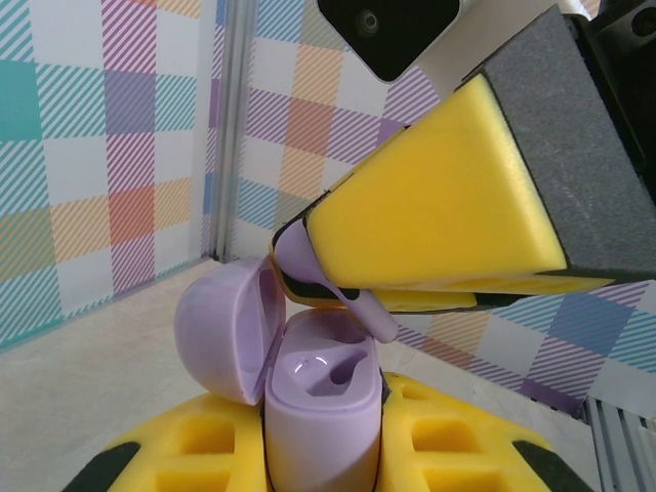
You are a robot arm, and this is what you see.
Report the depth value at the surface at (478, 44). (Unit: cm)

About 13.2 cm

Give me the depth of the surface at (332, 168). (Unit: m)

About 0.732 m

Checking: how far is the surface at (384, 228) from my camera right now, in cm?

About 6.9 cm

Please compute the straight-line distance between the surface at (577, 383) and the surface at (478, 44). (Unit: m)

About 0.684 m

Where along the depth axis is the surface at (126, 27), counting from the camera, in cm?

About 55.1 cm

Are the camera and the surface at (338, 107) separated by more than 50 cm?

Yes

